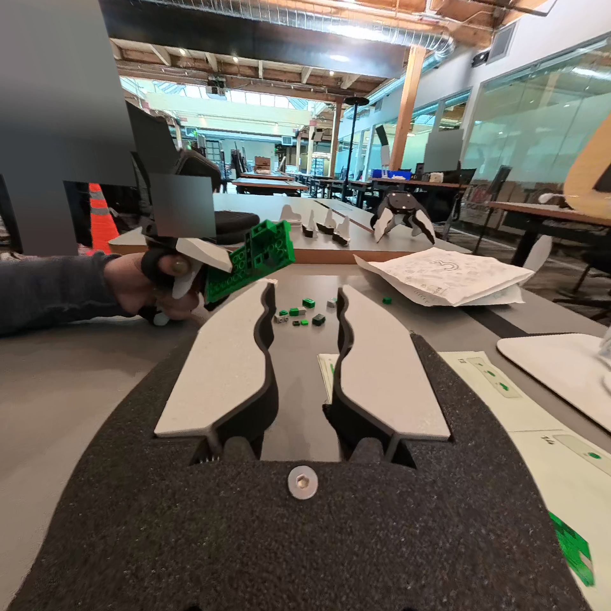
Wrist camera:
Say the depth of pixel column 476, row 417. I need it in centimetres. Somewhere near 6.5 centimetres.
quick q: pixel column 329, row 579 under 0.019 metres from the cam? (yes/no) No.
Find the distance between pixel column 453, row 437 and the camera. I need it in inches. Approximately 2.4 inches.
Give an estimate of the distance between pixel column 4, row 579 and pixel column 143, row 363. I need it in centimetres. They're about 14.4 centimetres apart.
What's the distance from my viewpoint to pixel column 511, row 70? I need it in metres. Depth: 3.879 metres.
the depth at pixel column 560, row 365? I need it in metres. That's 0.269 metres.
